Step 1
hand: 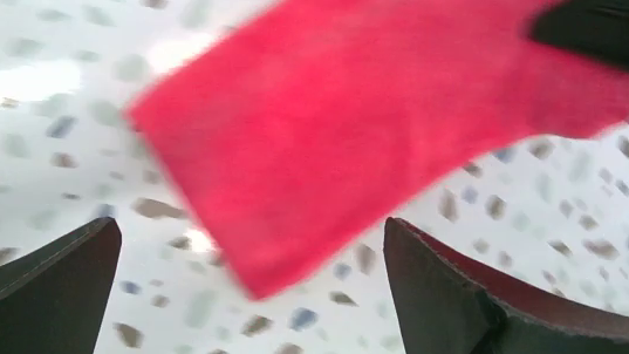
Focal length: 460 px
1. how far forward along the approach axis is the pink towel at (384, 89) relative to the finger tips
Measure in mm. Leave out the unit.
137
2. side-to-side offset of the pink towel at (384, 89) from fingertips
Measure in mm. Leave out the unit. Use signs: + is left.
-78
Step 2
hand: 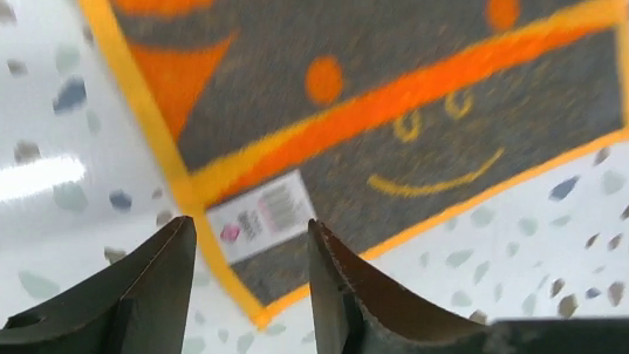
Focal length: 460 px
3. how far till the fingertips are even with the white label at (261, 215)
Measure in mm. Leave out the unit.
42
